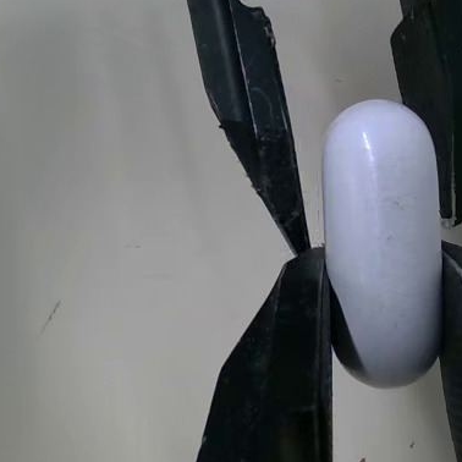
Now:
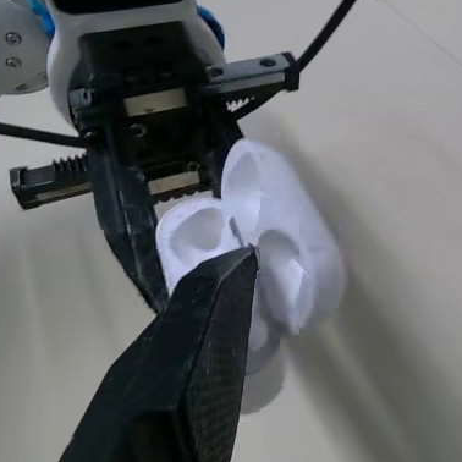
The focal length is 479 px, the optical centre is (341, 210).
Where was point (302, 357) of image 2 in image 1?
hidden
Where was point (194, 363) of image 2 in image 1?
on the gripper
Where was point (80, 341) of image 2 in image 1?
[118, 125]
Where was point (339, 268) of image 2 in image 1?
moved
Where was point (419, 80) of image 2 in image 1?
out of view
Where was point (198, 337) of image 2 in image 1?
on the gripper
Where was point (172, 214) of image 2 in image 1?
moved
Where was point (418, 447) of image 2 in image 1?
out of view
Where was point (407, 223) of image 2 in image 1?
out of view
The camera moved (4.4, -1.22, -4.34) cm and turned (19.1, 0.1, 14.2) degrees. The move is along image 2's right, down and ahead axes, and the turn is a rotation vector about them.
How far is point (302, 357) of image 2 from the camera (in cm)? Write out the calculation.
Same point in image 1: hidden, so can't triangulate
Depth ≈ 25.1 cm
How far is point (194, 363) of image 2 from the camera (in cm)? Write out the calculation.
Same point in image 1: it moves with the camera, so can't triangulate
Depth ≈ 6.3 cm
